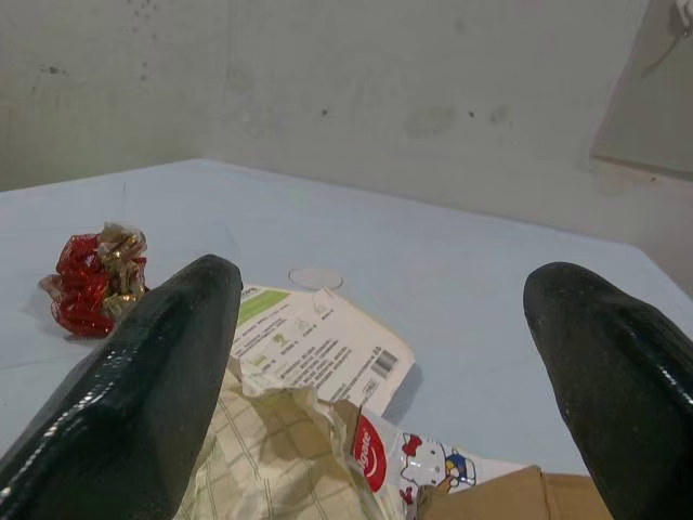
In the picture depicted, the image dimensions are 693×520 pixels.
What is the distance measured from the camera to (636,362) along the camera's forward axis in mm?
65

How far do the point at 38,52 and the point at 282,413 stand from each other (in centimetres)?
103.6

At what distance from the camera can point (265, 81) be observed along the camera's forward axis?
0.827 m

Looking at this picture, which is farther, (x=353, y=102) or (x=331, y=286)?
(x=353, y=102)

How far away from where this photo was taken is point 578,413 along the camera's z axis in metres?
0.081

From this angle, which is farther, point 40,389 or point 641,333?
point 40,389

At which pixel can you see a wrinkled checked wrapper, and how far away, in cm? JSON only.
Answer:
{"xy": [271, 455], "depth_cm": 15.1}

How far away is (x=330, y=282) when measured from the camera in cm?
39.4

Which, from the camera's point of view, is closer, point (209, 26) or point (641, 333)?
point (641, 333)

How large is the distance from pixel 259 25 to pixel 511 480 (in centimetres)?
84.3

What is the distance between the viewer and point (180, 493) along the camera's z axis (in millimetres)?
72

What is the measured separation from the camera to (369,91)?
2.678 ft

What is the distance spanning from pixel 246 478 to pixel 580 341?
0.116m

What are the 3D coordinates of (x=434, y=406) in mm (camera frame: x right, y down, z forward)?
(52, 90, 257)

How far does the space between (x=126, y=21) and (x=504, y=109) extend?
72.1 cm

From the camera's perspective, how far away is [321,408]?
0.155 m

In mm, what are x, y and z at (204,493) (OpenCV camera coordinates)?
(-46, 78, 143)

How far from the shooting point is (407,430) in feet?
0.772
